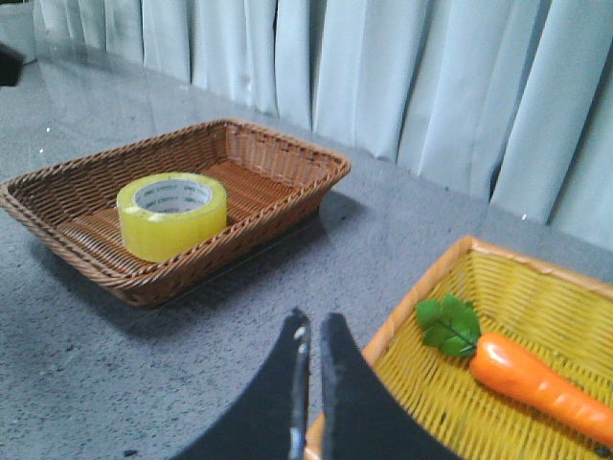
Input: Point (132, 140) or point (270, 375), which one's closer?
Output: point (270, 375)
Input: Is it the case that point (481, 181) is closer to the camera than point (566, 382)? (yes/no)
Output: no
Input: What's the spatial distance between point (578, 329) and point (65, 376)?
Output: approximately 42.6 centimeters
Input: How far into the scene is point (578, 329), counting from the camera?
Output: approximately 41.1 centimeters
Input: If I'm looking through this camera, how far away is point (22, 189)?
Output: approximately 49.2 centimeters
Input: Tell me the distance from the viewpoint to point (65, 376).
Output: approximately 36.8 centimeters
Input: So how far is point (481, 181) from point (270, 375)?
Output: approximately 63.0 centimeters
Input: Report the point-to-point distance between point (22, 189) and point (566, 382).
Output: approximately 53.0 centimeters
